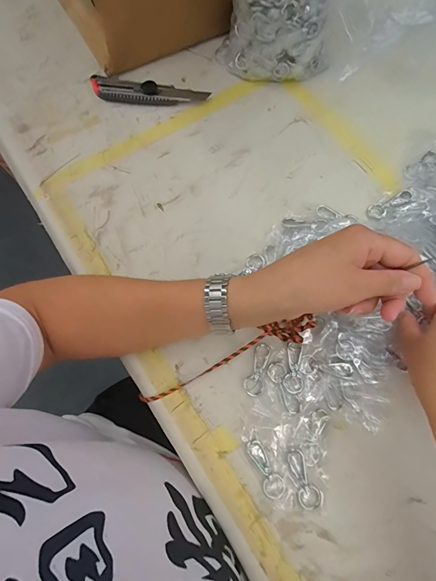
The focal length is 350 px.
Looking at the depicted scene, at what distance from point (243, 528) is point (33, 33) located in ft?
2.534

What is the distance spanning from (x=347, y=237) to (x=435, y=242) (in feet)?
0.619

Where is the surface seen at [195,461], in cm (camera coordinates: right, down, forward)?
(-2.3, 17.3, 35.5)

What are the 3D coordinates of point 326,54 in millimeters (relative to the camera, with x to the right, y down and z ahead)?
(159, -347, 514)

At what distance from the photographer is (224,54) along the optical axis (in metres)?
0.530

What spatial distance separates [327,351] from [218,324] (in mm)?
141

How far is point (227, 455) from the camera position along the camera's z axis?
35.8 centimetres

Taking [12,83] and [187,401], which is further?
[12,83]

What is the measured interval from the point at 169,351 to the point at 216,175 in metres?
0.242

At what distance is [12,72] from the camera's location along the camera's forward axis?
52.3 cm

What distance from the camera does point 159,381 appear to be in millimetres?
381

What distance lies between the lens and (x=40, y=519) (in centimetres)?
19.0

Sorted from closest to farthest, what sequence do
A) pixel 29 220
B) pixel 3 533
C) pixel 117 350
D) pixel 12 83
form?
pixel 3 533 → pixel 117 350 → pixel 12 83 → pixel 29 220

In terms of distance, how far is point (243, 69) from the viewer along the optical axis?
514 millimetres

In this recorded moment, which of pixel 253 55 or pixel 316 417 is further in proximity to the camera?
pixel 253 55

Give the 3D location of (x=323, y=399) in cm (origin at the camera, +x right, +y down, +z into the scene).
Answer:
(11.3, 11.6, 37.2)

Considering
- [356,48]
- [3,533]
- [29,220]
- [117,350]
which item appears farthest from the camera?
[29,220]

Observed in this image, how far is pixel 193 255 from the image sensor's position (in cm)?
43.2

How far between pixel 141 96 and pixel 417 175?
0.397 metres

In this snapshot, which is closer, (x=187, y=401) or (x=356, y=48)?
(x=187, y=401)

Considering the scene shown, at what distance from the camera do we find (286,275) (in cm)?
29.1

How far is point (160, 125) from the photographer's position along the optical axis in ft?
1.642

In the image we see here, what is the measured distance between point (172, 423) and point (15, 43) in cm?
62.1
